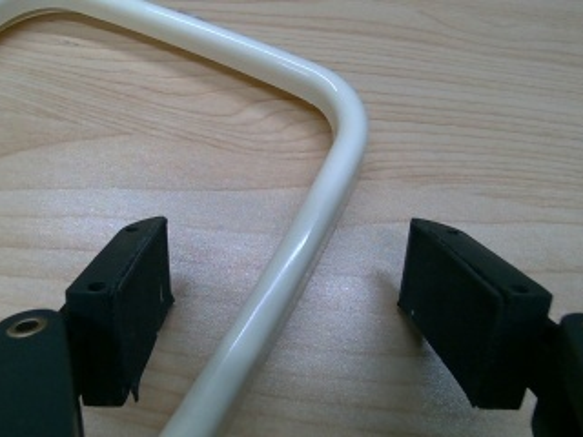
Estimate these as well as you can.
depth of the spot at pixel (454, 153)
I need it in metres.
around 0.138 m
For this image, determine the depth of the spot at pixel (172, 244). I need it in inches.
around 4.4 in
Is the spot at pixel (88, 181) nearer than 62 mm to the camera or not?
no
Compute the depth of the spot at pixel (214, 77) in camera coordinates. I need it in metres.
around 0.148 m
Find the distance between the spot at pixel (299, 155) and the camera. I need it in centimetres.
around 13.2 cm
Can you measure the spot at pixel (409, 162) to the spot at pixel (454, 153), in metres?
around 0.017 m
